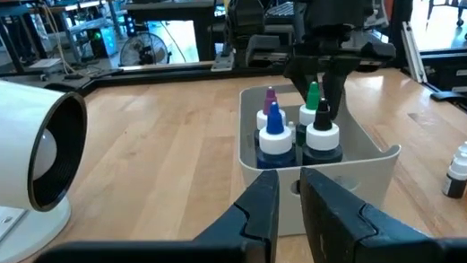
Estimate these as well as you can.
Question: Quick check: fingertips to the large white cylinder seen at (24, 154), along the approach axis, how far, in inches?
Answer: Around 3.7in to go.

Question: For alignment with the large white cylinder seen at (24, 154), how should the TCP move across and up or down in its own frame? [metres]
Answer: You'd move 0.184m to the left and 0.038m down.

